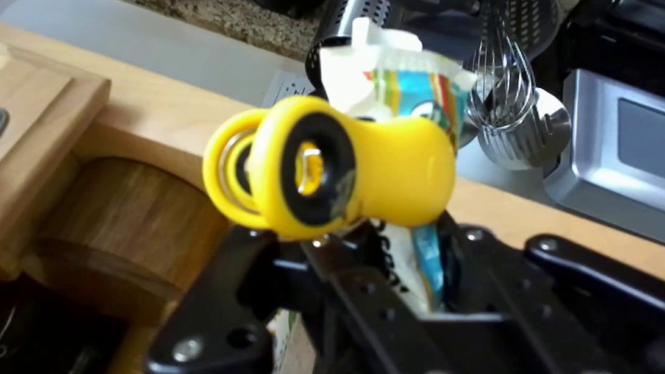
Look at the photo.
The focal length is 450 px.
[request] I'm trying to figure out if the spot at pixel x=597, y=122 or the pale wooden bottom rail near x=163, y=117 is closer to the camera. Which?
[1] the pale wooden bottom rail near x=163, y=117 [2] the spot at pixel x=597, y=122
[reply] 1
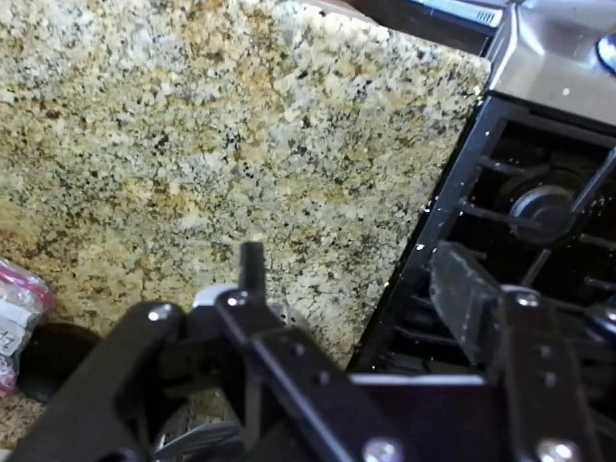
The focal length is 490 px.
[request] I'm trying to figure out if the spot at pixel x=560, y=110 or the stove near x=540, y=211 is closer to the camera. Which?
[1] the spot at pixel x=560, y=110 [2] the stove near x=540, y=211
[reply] 1
